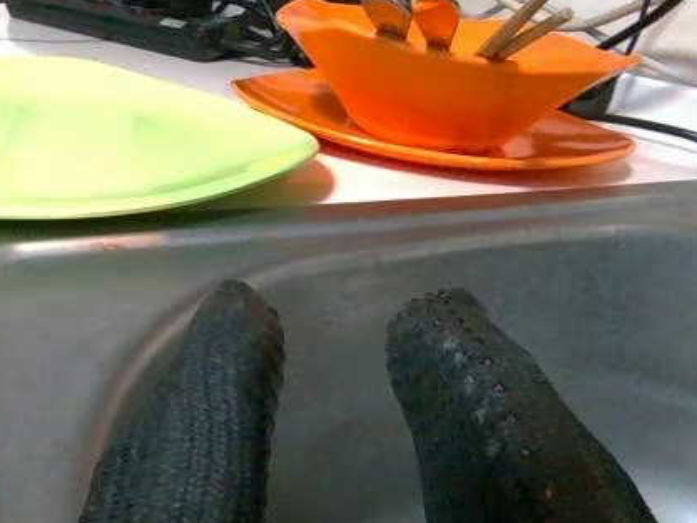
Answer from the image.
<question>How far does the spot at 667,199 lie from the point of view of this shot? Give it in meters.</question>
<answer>0.349 meters.</answer>
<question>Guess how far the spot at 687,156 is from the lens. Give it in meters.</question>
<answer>Close to 0.446 meters.</answer>
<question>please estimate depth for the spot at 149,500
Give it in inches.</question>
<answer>The depth is 2.3 inches.</answer>
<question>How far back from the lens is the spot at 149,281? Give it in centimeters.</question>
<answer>20.0 centimeters, roughly.</answer>
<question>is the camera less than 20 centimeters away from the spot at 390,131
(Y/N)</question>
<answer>N</answer>
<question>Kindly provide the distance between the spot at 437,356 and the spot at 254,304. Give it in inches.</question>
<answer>Approximately 1.1 inches.</answer>
